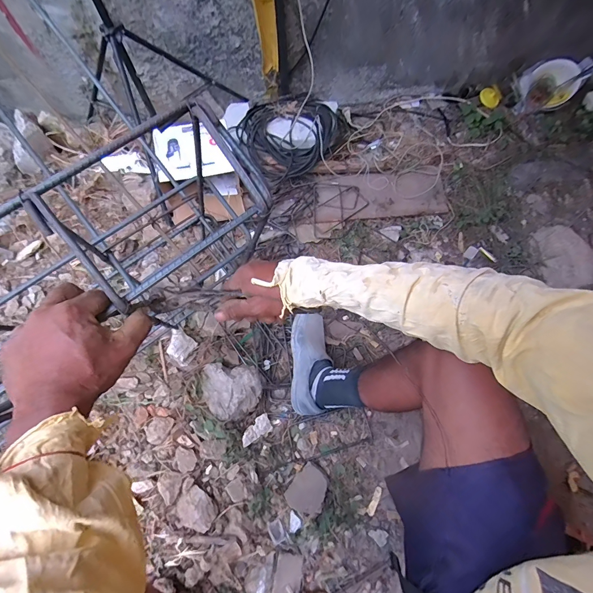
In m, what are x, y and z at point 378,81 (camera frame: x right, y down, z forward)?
(0.291, -0.766, 1.197)

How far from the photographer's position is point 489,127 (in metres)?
1.11

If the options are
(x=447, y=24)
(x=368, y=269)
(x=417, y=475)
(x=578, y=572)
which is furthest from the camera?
(x=447, y=24)

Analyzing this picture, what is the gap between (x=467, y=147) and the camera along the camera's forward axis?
1.12m

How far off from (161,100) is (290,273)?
1.11 m

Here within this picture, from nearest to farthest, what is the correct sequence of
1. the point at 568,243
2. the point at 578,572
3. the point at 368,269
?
the point at 578,572 < the point at 368,269 < the point at 568,243

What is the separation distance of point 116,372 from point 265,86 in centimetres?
116.5

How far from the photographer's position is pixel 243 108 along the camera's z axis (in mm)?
1152

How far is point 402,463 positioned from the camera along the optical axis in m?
0.80

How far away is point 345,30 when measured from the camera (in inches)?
41.31

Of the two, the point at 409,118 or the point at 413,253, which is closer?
the point at 413,253

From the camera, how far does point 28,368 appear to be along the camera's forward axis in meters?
0.27

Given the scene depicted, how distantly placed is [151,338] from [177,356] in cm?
11.1

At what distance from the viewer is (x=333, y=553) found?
71.4 cm

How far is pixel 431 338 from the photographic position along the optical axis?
350 mm

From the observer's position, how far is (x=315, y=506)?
745mm

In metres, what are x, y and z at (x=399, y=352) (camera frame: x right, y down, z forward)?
(0.173, 0.095, 0.565)

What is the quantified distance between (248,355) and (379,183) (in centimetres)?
69.2

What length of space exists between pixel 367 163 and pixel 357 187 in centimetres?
8.0

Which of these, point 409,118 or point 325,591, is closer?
point 325,591

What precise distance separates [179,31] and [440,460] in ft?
4.25

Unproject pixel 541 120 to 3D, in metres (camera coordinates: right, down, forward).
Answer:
(0.860, -0.619, 1.182)

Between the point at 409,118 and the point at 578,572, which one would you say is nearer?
the point at 578,572
